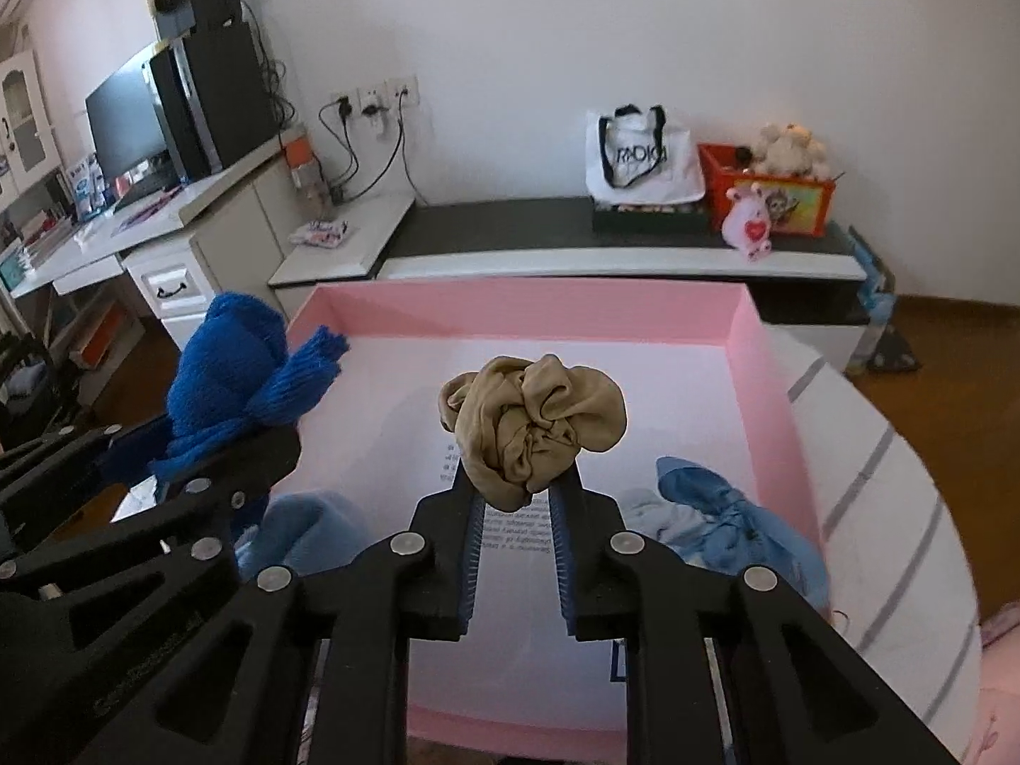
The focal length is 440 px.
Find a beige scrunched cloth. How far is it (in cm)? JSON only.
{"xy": [520, 419], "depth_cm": 10.0}
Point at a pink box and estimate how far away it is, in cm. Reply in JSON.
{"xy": [689, 355], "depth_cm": 25.8}
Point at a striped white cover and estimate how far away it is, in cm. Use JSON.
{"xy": [851, 438], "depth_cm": 19.5}
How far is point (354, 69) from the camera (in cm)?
95.3
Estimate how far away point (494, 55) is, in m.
0.92
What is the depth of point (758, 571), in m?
0.06
